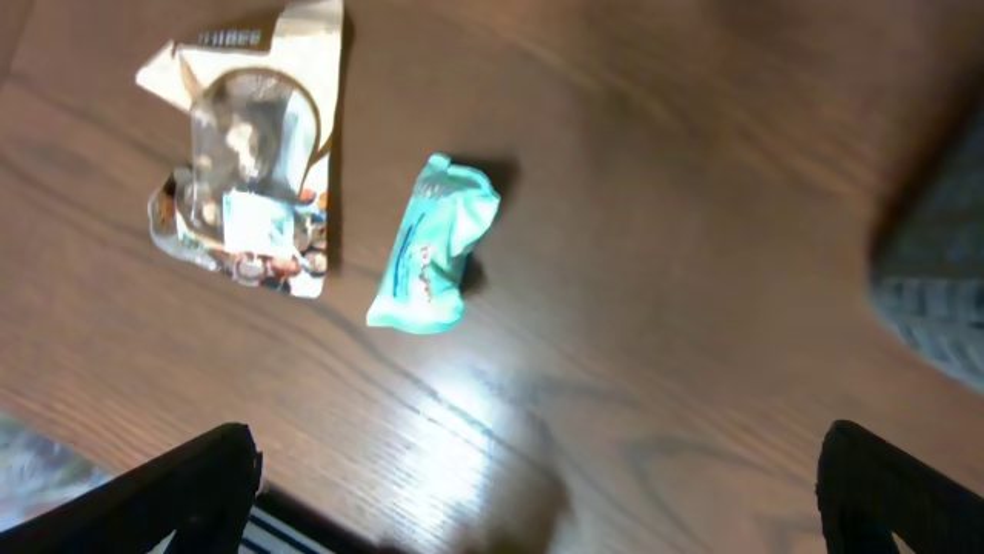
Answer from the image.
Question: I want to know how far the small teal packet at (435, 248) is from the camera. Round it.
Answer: 13in

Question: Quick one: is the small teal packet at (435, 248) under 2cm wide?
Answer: no

